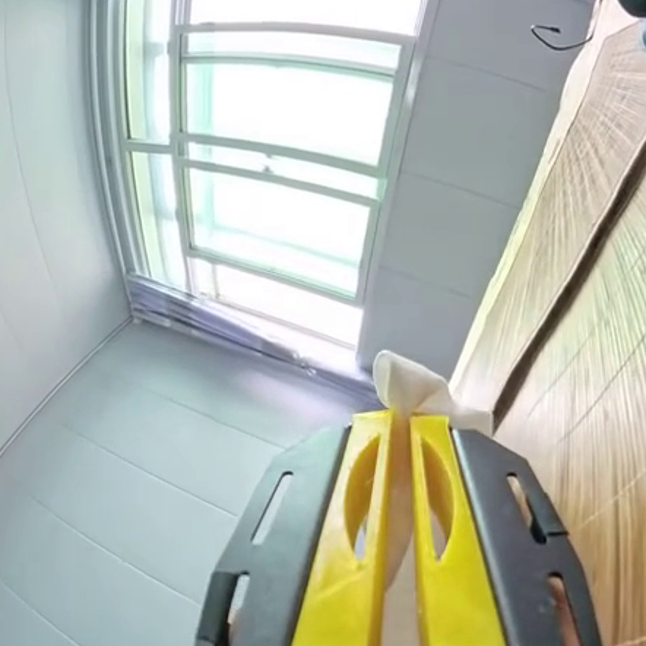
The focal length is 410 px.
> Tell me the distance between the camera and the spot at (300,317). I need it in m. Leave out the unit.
3.0
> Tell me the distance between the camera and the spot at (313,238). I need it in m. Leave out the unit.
2.6
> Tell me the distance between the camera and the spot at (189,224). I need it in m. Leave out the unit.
2.8
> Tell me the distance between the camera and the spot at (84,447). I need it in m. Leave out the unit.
2.5
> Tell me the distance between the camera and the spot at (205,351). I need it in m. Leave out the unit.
3.1
